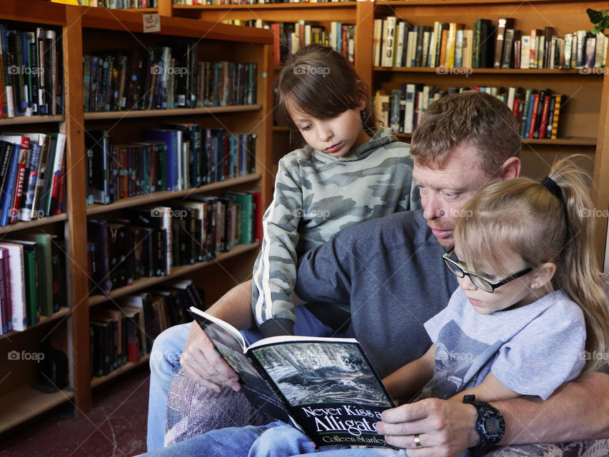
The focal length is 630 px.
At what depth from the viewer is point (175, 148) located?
2.89 metres

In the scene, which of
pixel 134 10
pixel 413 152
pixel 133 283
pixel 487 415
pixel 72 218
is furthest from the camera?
pixel 134 10

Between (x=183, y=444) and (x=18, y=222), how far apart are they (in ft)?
4.33

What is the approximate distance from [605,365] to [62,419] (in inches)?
78.3

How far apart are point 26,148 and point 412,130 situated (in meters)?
2.49

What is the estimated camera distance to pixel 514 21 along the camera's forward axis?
376cm

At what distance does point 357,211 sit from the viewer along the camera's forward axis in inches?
66.1

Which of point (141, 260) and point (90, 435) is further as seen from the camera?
point (141, 260)

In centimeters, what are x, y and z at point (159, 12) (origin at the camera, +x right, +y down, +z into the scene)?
(-107, -160, 468)

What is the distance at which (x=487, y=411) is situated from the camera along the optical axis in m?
1.01

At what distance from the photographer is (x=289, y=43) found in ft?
14.0

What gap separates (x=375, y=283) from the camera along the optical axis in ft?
4.63

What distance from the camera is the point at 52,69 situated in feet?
7.05

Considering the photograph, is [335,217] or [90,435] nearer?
[335,217]

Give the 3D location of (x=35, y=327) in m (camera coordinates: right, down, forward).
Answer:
(-1.04, 0.38, 2.45)

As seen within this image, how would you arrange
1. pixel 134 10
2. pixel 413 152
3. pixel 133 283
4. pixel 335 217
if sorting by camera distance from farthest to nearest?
1. pixel 134 10
2. pixel 133 283
3. pixel 335 217
4. pixel 413 152

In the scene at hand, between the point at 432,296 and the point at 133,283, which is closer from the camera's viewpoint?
the point at 432,296

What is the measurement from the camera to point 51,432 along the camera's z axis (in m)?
2.32

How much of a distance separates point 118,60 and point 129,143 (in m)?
0.40

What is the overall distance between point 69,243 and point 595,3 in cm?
307

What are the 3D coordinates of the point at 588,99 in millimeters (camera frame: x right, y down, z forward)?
(1627, -738, 3654)

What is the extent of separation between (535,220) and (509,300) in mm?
143

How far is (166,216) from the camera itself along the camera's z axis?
9.22 ft
